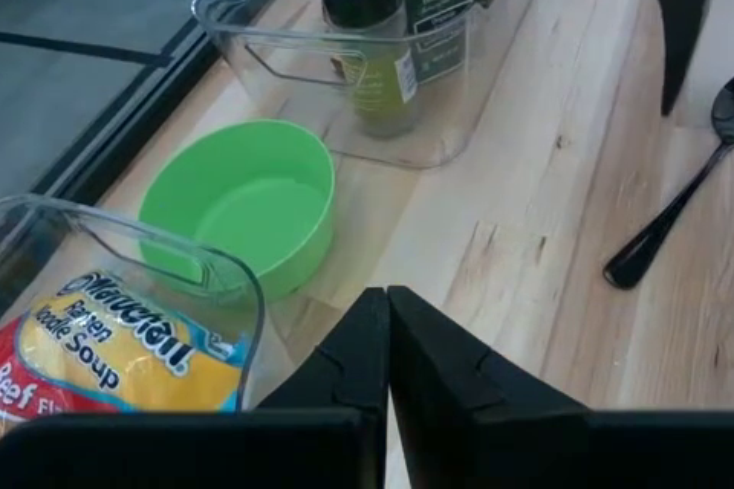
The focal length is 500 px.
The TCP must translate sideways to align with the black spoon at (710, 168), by 19.1 cm to the right.
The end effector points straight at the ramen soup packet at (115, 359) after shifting 9.5 cm to the left and 5.5 cm down.
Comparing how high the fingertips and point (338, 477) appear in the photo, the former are higher.
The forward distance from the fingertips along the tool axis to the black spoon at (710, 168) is 16.9 cm.
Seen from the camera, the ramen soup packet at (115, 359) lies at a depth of 18.0 cm.
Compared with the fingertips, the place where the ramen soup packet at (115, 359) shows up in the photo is lower.
